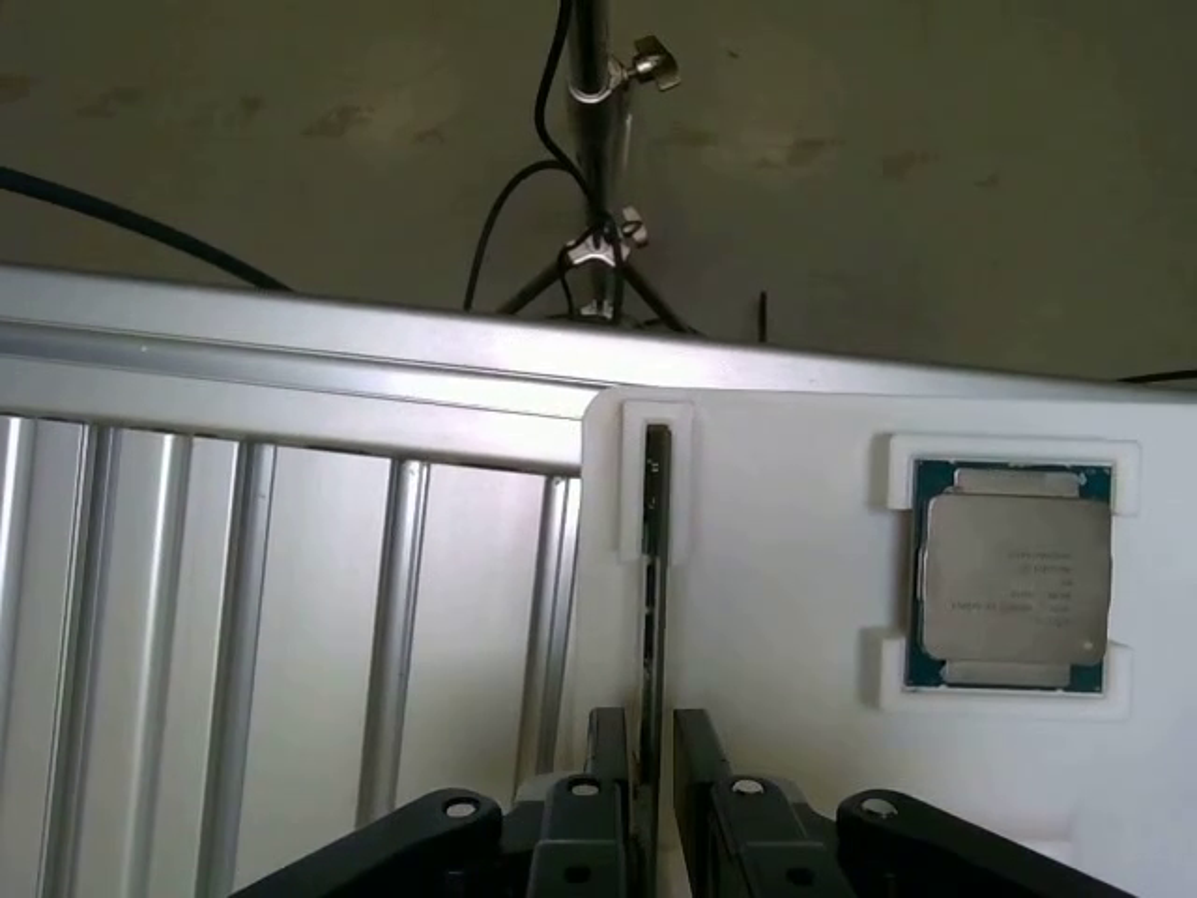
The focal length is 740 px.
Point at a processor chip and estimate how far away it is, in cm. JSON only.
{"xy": [1012, 541], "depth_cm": 16.5}
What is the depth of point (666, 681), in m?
0.18
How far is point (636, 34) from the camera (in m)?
1.05
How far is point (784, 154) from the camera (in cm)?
105.2
